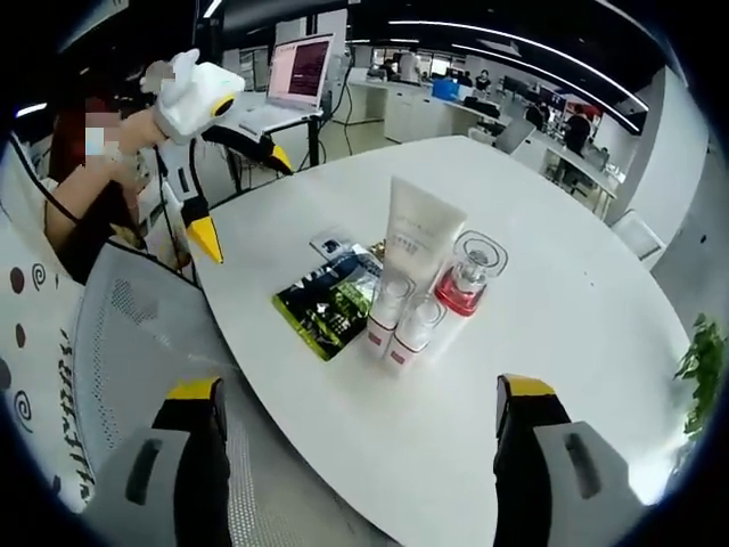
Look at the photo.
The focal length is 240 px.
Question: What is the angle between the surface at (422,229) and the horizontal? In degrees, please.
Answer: 80 degrees.

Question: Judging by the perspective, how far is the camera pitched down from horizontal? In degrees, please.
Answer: 50 degrees.

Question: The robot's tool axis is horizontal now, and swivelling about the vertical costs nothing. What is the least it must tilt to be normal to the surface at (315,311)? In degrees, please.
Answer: 89 degrees.

